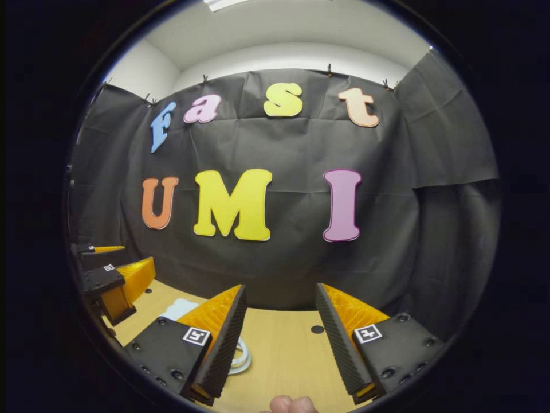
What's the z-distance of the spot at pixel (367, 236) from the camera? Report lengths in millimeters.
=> Roughly 751 mm from the viewpoint.
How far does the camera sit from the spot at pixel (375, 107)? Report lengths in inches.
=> That's 31.4 in.
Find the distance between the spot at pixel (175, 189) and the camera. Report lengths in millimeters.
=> I'd estimate 919 mm.
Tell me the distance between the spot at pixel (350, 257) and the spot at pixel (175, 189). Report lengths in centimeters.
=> Around 95.7 cm.
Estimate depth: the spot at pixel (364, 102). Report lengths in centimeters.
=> Somewhere near 80.0 cm.
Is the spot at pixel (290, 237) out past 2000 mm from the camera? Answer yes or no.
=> No.
